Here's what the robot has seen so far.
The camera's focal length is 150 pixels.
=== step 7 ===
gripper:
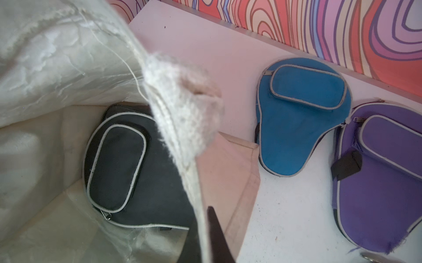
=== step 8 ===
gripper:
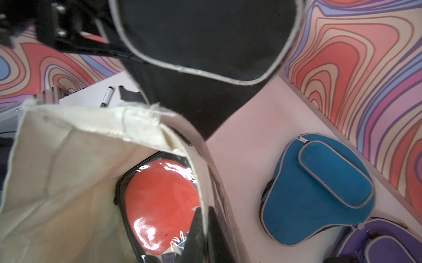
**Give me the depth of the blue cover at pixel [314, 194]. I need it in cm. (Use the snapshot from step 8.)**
33.0 cm

